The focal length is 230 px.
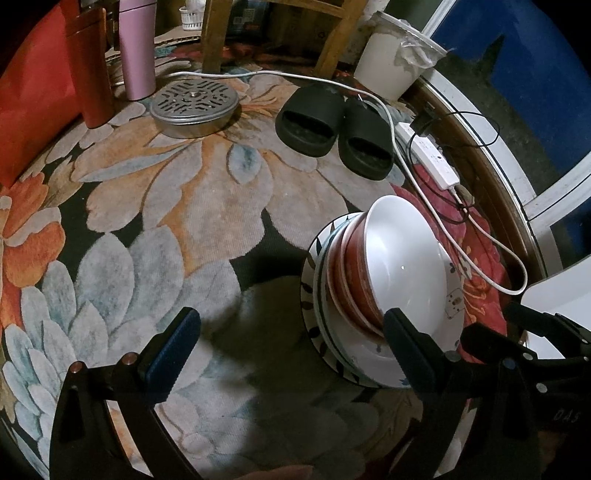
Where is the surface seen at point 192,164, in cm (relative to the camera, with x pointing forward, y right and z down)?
(25.6, -13.0, -10.5)

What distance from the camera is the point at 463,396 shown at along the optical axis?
0.151ft

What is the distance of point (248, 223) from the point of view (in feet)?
0.805

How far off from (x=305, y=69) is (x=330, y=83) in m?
0.096

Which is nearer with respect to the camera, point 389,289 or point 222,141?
point 389,289

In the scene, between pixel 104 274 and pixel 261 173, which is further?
pixel 261 173

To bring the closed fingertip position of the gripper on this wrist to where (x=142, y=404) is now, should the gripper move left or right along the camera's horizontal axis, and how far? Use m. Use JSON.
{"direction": "left", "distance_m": 0.049}

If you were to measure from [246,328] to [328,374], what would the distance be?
0.311ft

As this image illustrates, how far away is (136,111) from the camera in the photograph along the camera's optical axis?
0.876 feet

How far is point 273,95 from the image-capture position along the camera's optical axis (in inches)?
14.37

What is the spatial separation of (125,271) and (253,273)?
138 mm

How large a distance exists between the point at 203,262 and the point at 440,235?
1.207 ft

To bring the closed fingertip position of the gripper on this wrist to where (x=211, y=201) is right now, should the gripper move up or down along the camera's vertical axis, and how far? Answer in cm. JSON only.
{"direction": "up", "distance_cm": 8.6}

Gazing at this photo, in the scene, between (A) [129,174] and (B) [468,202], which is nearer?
(A) [129,174]

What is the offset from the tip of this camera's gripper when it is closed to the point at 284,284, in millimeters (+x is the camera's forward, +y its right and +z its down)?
(100, -10, 3)

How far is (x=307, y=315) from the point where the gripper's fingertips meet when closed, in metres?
0.068

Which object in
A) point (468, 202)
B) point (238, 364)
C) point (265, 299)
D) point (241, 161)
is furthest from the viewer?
point (468, 202)

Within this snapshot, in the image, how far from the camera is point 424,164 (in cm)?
40.3

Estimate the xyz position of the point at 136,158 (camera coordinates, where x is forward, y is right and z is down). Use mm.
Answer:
(235, -213, -118)

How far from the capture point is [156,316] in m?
0.180

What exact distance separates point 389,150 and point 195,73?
38.9cm

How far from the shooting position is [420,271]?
0.179 m

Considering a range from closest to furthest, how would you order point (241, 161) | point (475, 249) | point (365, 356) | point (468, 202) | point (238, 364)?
point (365, 356)
point (238, 364)
point (241, 161)
point (475, 249)
point (468, 202)

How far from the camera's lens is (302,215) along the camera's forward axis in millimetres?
270

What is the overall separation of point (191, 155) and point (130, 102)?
0.737 feet

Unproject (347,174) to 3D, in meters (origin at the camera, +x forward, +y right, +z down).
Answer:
(0.323, 0.079, -0.108)

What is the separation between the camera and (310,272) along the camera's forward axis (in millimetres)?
207
